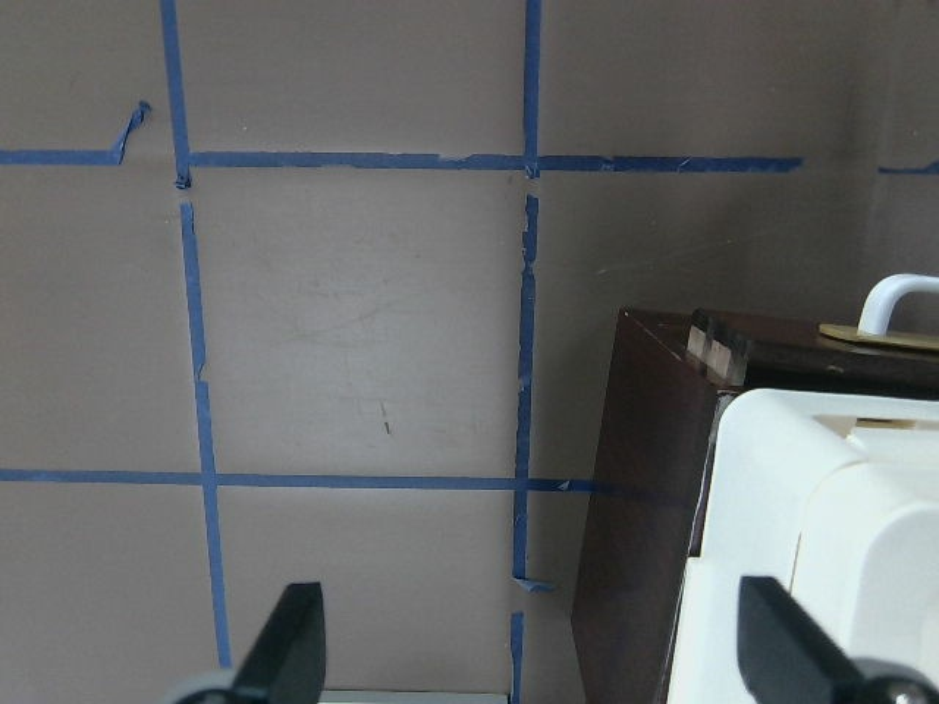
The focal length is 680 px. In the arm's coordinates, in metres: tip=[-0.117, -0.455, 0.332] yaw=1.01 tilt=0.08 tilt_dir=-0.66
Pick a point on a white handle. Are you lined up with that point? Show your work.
White handle: pixel (895, 286)
Where the gripper would land: (497, 342)
Error right in the image ≈ 0.201 m
Error up in the image ≈ 0.048 m
Image right, in the arm's axes = (cos(yaw), sin(yaw)) = (cos(1.01), sin(1.01)) = (0.532, 0.847)
Image up, in the arm's axes = (-sin(yaw), cos(yaw)) = (-0.847, 0.532)
Move = error right · image right + error up · image up = 0.201 · (0.532, 0.847) + 0.048 · (-0.847, 0.532) = (0.066, 0.196) m
Target = tip + move = (-0.117, -0.455) + (0.066, 0.196) = (-0.051, -0.259) m
Distance to move = √(0.066² + 0.196²) = 0.207 m
Lined up (within 0.02 m)? 0.207 ≥ 0.02, so no
